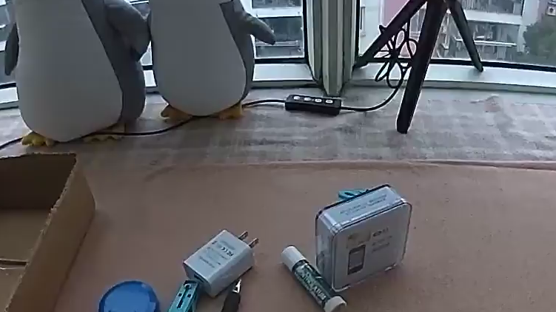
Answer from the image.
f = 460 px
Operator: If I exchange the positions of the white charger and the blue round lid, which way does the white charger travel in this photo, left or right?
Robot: left
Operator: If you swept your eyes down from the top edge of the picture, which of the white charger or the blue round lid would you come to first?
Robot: the white charger
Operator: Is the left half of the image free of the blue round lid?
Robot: no
